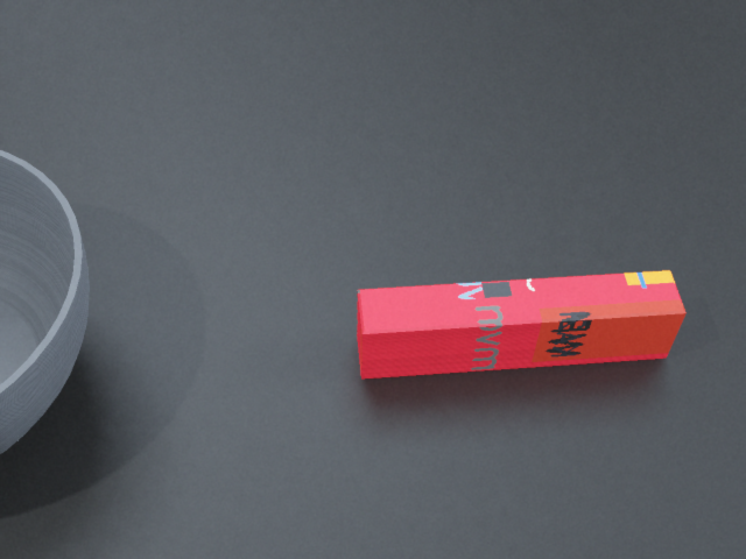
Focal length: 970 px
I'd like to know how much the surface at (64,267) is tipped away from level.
66°
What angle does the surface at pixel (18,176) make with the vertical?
3°
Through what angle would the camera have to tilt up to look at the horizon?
51°
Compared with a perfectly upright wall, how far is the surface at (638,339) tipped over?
0°
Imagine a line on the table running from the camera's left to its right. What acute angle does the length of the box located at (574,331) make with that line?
5°
